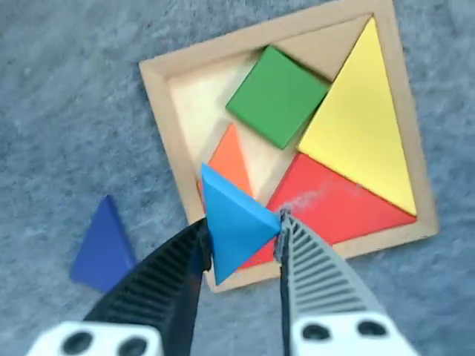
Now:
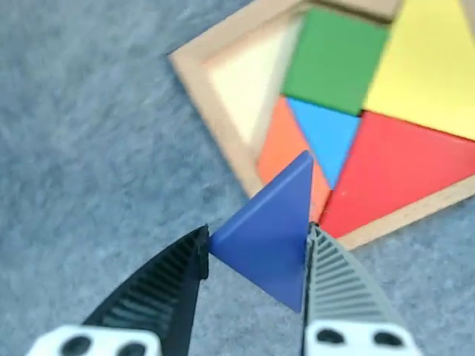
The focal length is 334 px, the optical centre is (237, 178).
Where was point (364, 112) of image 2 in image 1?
[299, 153]
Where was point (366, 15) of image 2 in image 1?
[314, 72]
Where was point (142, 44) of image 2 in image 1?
[117, 48]
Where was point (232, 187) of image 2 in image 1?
[172, 196]
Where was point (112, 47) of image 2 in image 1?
[89, 44]
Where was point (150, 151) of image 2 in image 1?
[101, 146]
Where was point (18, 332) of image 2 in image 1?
out of view
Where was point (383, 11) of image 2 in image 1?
[326, 72]
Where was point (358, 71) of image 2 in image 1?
[299, 117]
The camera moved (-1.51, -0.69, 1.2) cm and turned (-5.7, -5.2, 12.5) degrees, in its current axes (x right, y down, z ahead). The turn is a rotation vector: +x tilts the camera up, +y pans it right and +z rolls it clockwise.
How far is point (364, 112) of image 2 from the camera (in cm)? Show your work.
Match in image 1: (299, 153)
Lens distortion: small
Without the rotation = (299, 153) rotated by (5.7, 5.2, -12.5) degrees = (321, 102)
Shift in x = 321 - 364 = -43 px
Pixels from centre = 321 - 237 = 84 px
Depth = (focal length · move right - pixels from centre · move ahead) / shift = (334 · (-1.51) - 84 · 1.2) / (-43) = (-504.34 - 100.8) / (-43) = -605.14 / (-43) = 14.1 cm
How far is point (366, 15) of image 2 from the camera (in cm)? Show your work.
Match in image 1: (314, 72)
Lens distortion: small
Without the rotation = (314, 72) rotated by (5.7, 5.2, -12.5) degrees = (320, 13)
Shift in x = 320 - 366 = -46 px
Pixels from centre = 320 - 237 = 83 px
Depth = (focal length · move right - pixels from centre · move ahead) / shift = (334 · (-1.51) - 83 · 1.2) / (-46) = (-504.34 - 99.6) / (-46) = -603.94 / (-46) = 13.1 cm
